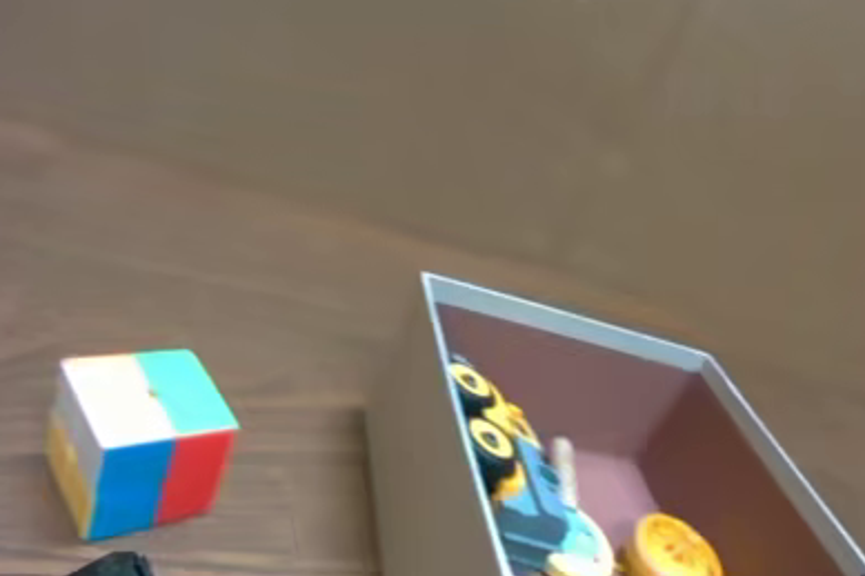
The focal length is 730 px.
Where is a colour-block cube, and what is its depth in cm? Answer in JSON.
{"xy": [141, 419], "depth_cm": 25.9}
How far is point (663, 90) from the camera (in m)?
0.641
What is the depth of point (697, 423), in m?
0.433
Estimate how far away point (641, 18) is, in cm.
59.7
